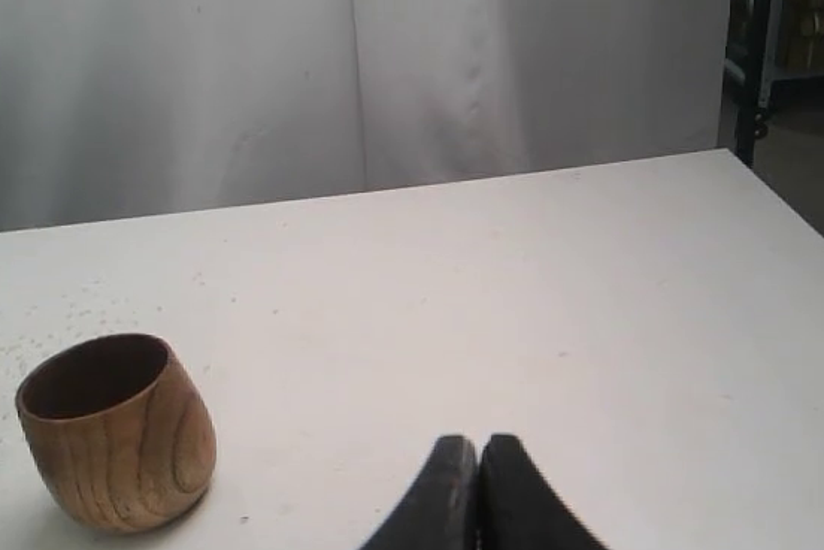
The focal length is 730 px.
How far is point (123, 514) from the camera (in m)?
0.341
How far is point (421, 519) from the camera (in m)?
0.092
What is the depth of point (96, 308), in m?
0.545
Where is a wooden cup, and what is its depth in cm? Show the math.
Pixel: (123, 432)
Endpoints: (81, 344), (159, 526)
Span in the image = √((159 − 81)² + (526 − 344)²) = 198 px
Actual span ≈ 9.6 cm
Depth = focal length × actual span / span in the image = 730 × 9.6 / 198 = 35.4 cm
